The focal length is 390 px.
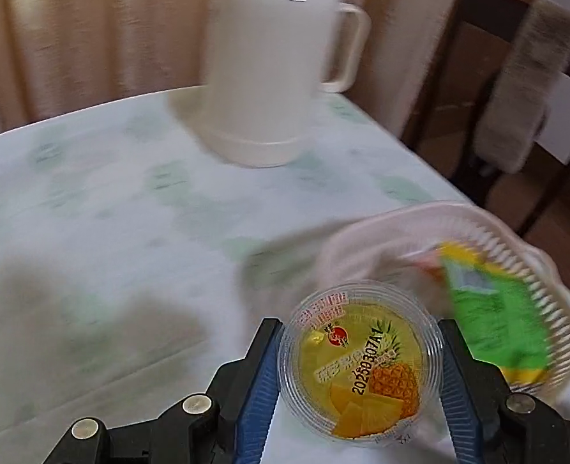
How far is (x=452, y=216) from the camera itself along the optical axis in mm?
284

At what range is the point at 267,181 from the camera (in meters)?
0.382

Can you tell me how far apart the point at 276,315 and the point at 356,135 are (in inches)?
10.65

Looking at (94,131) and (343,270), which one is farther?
(94,131)

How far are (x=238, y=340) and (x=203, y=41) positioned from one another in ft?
2.631

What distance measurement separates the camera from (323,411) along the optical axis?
0.100 meters

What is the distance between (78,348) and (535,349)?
30.5 centimetres

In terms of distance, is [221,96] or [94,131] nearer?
[221,96]

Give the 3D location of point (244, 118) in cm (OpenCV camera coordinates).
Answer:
(-4.0, -10.6, 36.0)

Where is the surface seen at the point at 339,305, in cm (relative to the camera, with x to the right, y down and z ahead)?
(1.5, 2.0, 10.7)

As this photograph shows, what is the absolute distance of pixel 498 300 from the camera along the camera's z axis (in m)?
0.212

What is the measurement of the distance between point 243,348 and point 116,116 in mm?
301

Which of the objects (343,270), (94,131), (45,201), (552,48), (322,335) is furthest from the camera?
(552,48)

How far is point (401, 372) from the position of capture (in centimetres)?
9.8

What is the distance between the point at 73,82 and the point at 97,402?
2.582ft

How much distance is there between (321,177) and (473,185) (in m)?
0.579

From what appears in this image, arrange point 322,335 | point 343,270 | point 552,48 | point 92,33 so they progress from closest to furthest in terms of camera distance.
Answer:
point 322,335
point 343,270
point 552,48
point 92,33

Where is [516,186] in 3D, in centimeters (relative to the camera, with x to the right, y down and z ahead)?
(124.2, -25.1, 185.0)

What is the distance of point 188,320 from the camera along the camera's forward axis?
0.269m

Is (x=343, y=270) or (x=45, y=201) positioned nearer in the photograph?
(x=343, y=270)

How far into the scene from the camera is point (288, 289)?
11.74 inches

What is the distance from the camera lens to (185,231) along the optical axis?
0.324m

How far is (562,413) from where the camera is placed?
0.233 metres
